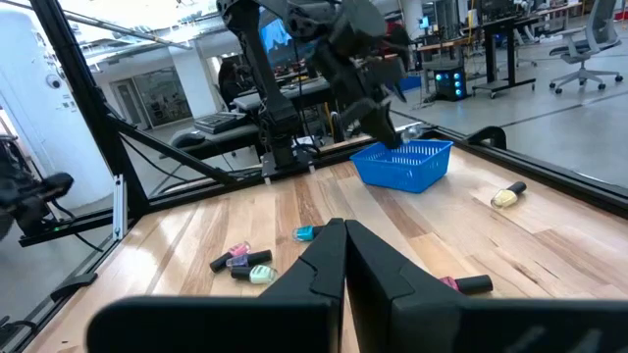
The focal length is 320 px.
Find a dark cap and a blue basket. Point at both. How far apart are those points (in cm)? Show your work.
Dark cap: pixel (240, 273), depth ≈ 41.2 cm
Blue basket: pixel (406, 168), depth ≈ 50.2 cm
Difference in the image plane ≈ 27.9 cm
Depth difference = 50.2 − 41.2 = 9.0 cm
Total distance = √(difference in the image plane² + depth difference²) = √(27.9² + 9.0²) = 29.3 cm
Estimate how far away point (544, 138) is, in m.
2.73
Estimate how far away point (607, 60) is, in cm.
411.5
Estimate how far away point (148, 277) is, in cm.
47.4
